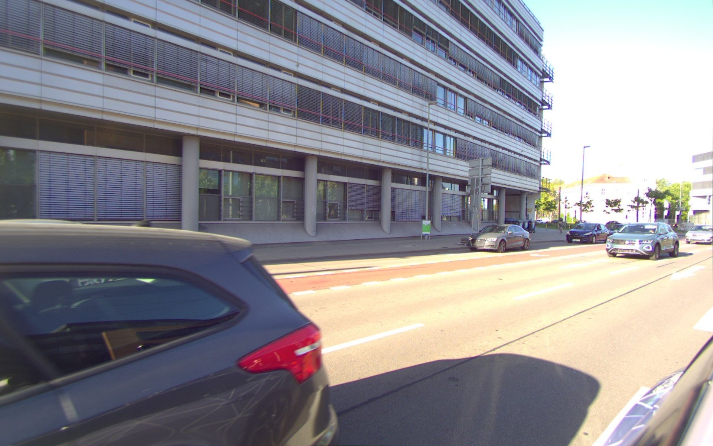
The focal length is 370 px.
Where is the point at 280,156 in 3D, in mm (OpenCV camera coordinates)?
(-3437, -2909, 17929)

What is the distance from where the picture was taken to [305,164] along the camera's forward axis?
18.6 meters

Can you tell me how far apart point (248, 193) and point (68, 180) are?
663cm

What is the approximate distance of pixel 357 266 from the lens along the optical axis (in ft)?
39.4

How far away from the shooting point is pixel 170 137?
1438 cm

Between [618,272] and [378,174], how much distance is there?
1436 centimetres

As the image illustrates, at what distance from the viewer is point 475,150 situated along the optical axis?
29749 millimetres

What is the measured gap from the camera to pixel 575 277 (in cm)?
983

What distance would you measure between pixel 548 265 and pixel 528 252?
218 inches

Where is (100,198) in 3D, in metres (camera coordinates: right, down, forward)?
(-8.69, -0.68, 12.72)

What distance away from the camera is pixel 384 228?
22.6 meters

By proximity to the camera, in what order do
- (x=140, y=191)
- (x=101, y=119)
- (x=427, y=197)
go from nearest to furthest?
(x=101, y=119), (x=140, y=191), (x=427, y=197)

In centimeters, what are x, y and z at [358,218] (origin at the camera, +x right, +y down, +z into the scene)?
(41, -1, 2201)

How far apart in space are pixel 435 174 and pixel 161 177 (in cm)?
1862

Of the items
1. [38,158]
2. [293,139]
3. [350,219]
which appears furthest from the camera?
[350,219]

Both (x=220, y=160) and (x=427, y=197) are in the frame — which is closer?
(x=220, y=160)

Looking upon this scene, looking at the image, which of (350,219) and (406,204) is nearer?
(350,219)

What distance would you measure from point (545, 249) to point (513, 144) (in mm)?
18877

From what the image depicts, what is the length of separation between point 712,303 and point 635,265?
6.88m

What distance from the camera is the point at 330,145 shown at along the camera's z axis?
60.6 ft

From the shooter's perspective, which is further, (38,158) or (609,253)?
(609,253)

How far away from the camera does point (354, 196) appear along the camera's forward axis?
21.4m

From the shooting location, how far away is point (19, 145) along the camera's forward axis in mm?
11224
